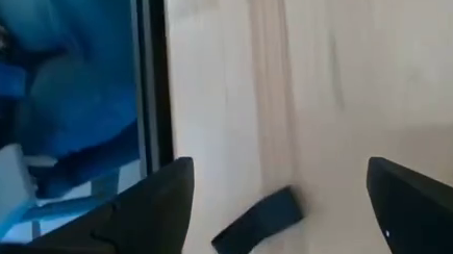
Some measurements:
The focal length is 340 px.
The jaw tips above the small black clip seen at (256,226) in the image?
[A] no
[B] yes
B
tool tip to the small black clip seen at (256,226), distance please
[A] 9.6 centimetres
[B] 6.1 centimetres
A
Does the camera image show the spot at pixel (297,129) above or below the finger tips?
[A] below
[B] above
B
